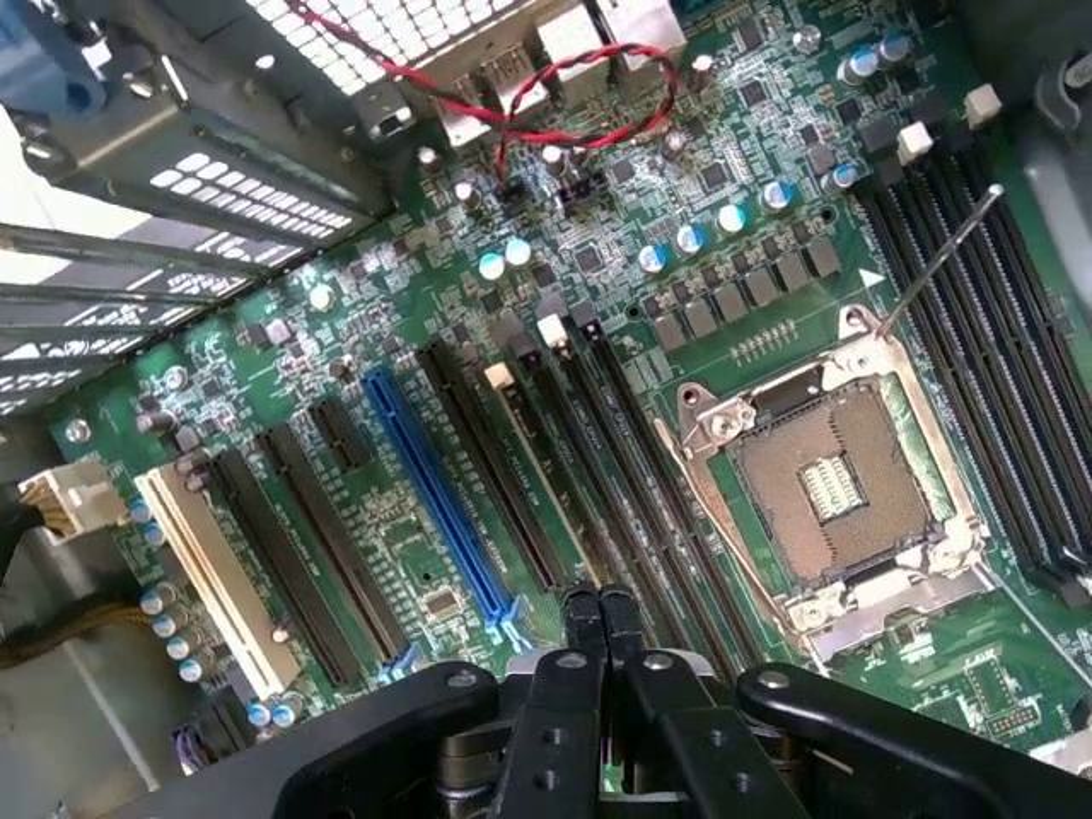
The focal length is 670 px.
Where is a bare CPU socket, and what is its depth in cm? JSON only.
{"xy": [836, 478], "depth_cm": 21.7}
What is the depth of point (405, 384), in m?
0.223
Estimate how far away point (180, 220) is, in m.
0.145
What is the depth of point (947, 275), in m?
0.204
